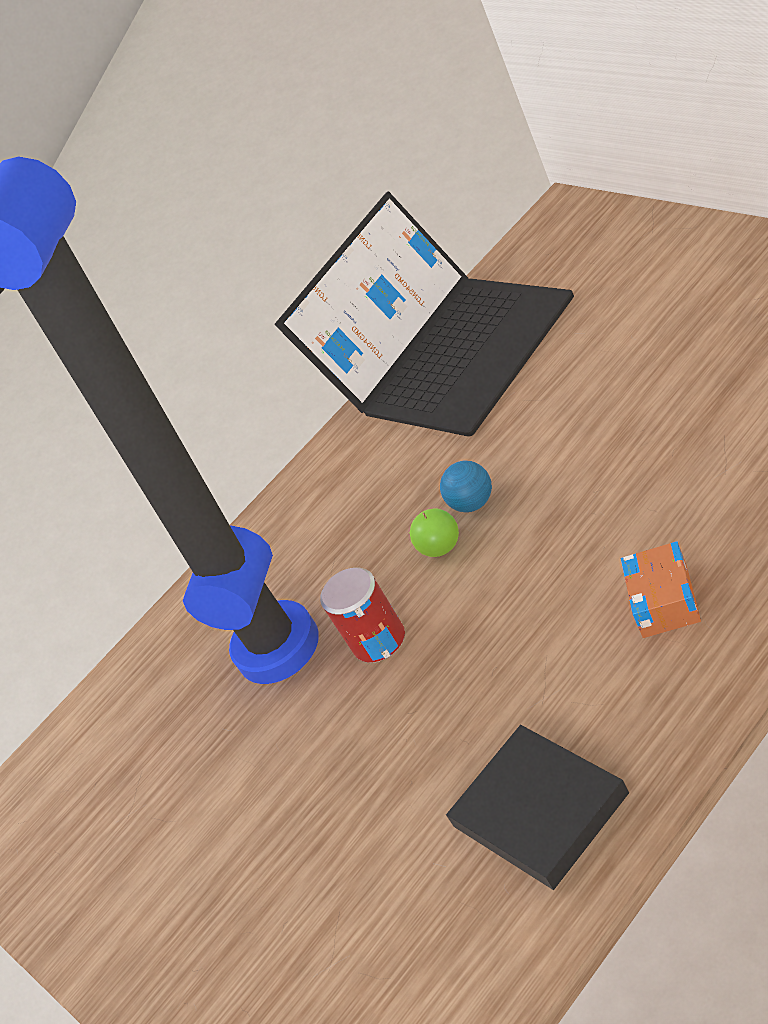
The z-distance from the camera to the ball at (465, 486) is 6.3 ft.
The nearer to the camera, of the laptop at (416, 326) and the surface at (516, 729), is the surface at (516, 729).
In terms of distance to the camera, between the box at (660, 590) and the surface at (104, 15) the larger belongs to the surface at (104, 15).
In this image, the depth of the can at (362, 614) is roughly 5.8 ft.
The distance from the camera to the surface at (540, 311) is 7.2 ft.
